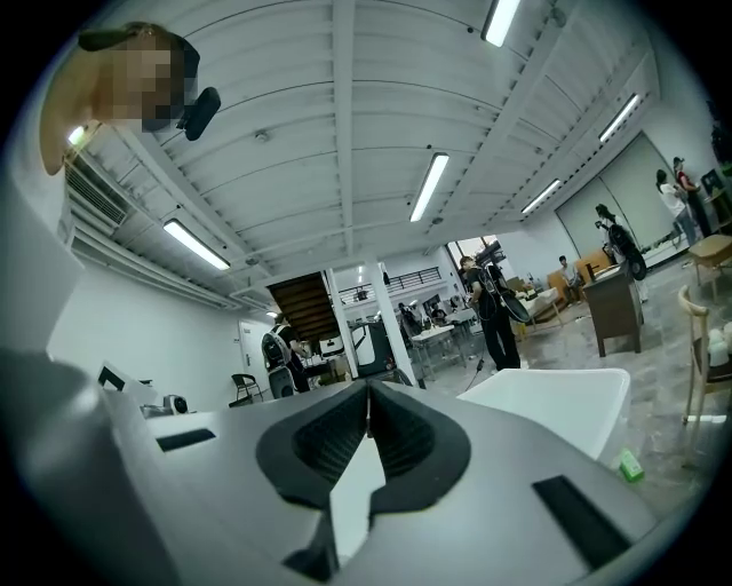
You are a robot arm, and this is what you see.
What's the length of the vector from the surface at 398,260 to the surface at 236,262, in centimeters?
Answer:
The distance is about 463.2 cm.
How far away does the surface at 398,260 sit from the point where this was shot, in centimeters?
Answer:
I'd say 574.5 cm.
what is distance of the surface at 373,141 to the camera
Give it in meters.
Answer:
I'd estimate 1.496 m.
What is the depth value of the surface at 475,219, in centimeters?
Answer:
Maybe 358.3 cm.
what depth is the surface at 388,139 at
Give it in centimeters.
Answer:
150.2 cm.
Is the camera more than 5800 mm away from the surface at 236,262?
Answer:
no
